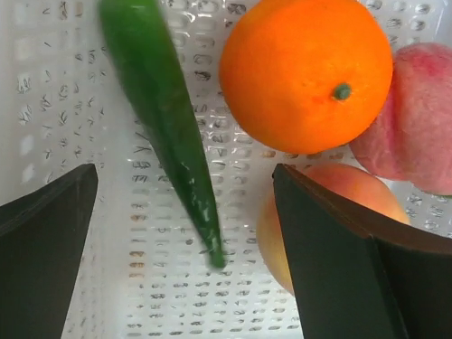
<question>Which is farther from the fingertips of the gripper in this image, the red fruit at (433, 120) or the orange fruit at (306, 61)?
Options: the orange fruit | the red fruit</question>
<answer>the red fruit</answer>
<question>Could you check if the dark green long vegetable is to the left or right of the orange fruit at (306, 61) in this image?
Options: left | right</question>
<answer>left</answer>
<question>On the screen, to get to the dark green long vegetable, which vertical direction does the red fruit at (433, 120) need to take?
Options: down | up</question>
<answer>up</answer>
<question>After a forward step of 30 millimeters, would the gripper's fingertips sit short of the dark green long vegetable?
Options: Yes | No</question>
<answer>Yes</answer>
